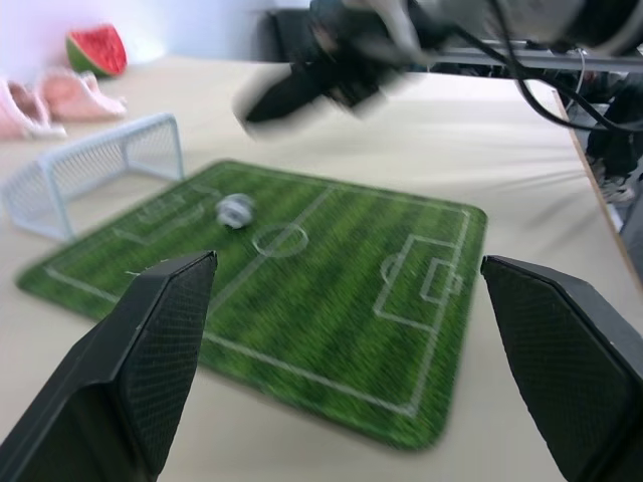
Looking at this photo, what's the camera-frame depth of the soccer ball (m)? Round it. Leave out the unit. 0.27
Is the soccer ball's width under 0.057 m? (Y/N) Y
